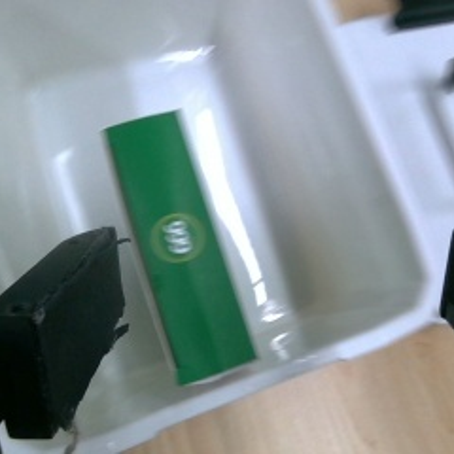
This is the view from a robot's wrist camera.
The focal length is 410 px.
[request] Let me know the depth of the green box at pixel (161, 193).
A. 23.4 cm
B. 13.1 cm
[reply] B.
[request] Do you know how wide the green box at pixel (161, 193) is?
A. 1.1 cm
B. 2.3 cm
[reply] B.
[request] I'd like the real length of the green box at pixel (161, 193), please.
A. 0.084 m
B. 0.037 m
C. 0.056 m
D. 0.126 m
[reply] A.
